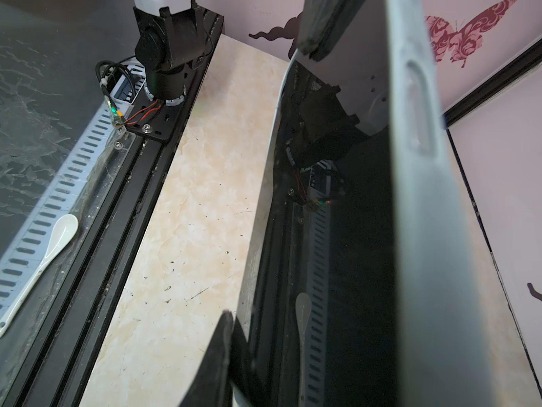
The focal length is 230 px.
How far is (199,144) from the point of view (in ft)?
1.283

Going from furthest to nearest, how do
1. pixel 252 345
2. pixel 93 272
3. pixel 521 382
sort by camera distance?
pixel 521 382 → pixel 93 272 → pixel 252 345

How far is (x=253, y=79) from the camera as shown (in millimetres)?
512

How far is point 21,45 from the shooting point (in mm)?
336

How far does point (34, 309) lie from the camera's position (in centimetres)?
22.9

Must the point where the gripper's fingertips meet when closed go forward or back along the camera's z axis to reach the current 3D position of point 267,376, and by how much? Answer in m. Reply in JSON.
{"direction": "back", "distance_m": 0.033}

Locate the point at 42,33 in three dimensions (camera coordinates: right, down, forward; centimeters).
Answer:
(-40.4, -27.9, 35.9)

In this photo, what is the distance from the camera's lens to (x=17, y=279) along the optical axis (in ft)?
0.761

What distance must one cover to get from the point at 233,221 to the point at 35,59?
1.348 ft

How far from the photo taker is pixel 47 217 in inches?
10.44

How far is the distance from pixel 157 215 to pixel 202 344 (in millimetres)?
171

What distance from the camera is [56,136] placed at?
11.94 inches

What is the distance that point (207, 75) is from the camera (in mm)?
465

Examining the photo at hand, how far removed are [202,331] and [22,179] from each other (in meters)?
0.295

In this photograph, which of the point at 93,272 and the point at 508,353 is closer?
the point at 93,272

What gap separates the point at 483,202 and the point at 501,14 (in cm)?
40.2

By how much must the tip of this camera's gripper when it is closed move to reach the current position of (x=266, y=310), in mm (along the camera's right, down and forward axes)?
(2, 51, 132)

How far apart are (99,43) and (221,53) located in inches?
9.48

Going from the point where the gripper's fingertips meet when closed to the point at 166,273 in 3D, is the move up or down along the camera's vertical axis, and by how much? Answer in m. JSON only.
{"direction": "down", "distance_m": 0.038}

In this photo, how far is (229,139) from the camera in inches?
16.54

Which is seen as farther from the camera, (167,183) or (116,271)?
(167,183)

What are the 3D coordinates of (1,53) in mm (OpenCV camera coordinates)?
(-431, -223, 319)

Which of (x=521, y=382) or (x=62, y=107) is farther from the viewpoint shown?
(x=521, y=382)

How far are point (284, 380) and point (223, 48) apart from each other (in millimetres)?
606

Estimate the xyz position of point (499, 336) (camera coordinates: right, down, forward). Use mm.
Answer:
(418, 227, 464)

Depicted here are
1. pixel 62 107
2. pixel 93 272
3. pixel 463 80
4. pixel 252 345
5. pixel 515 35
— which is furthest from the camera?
pixel 463 80

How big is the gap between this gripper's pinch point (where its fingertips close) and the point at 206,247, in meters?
0.248
